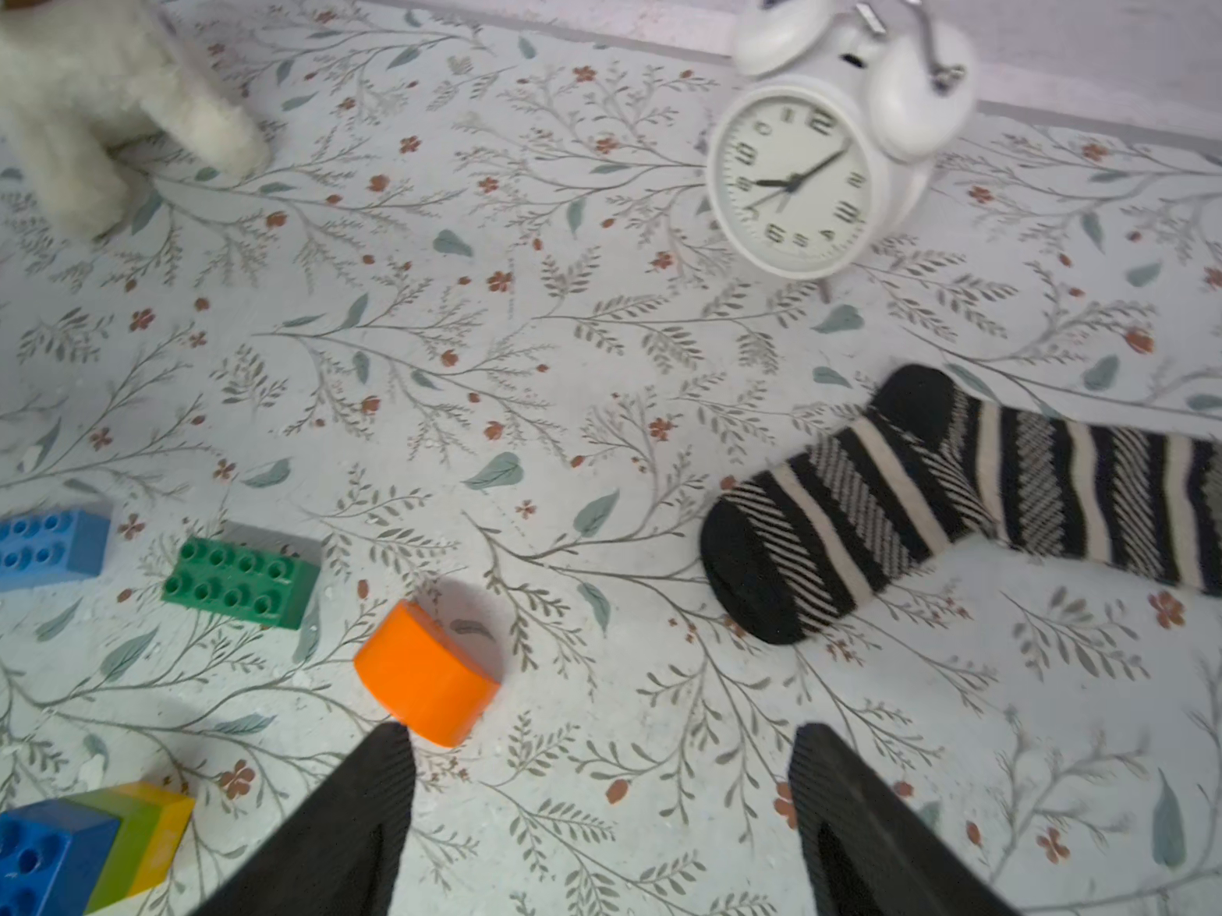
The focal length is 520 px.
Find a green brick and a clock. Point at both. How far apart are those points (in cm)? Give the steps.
Green brick: pixel (256, 586), depth ≈ 26.1 cm
Clock: pixel (827, 141), depth ≈ 26.1 cm
Gap in the image plane ≈ 35.2 cm
Depth gap = 26.1 - 26.1 = 0.0 cm
Straight-line distance = √(gap in the image plane² + depth gap²) = √(35.2² + 0.0²) = 35.2 cm
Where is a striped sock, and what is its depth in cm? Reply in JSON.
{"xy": [1170, 508], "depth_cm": 27.2}
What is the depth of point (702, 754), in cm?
24.5
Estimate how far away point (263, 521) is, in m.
0.29
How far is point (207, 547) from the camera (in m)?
0.27
